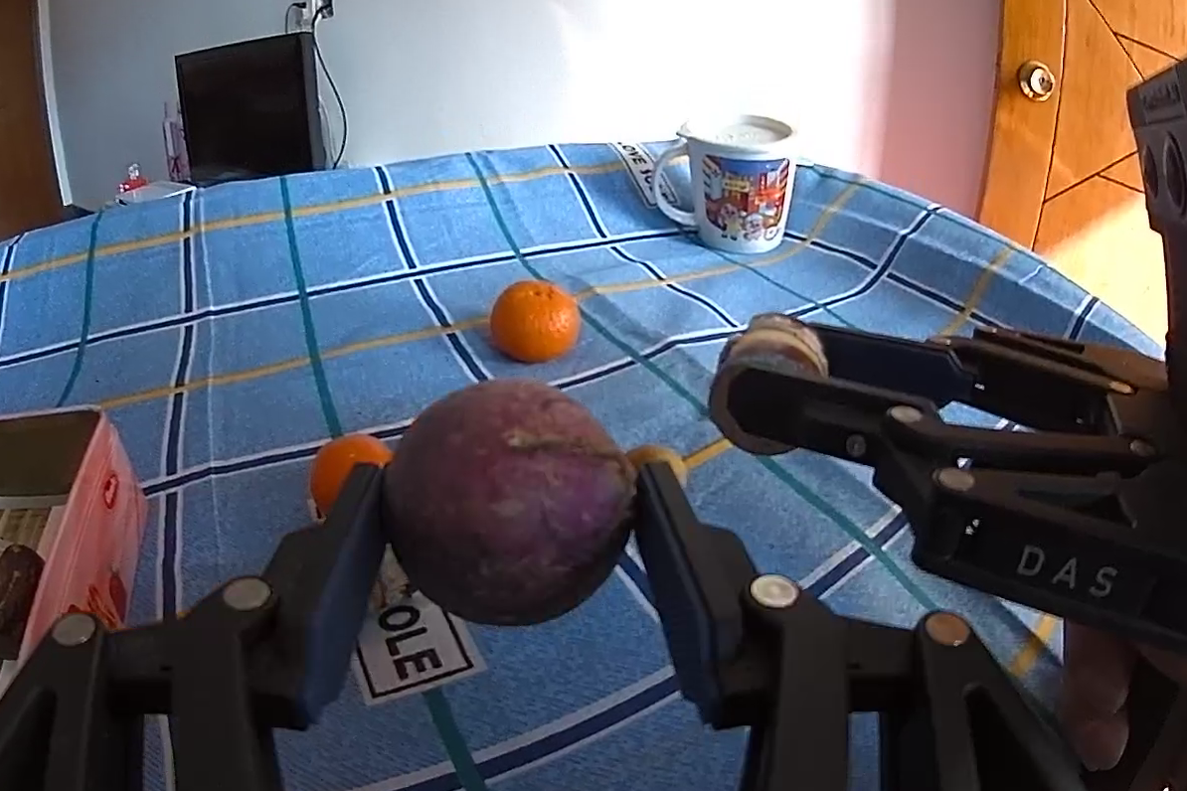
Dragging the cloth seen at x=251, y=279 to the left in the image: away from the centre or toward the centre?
away from the centre
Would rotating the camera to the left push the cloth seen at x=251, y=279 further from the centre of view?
no
